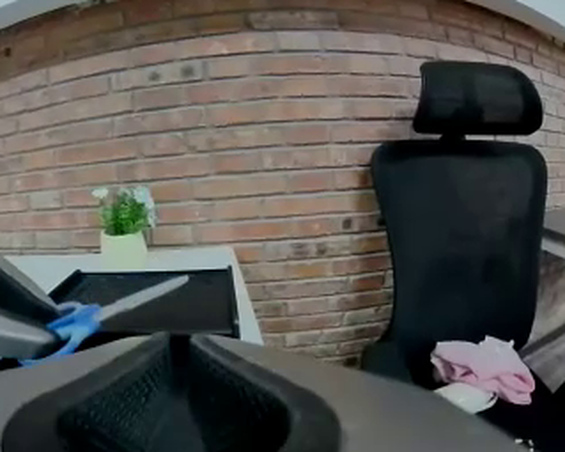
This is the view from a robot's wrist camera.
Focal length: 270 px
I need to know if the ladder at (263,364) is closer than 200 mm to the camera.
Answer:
This photo doesn't show any ladder.
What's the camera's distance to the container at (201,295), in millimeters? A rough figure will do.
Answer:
approximately 328 mm
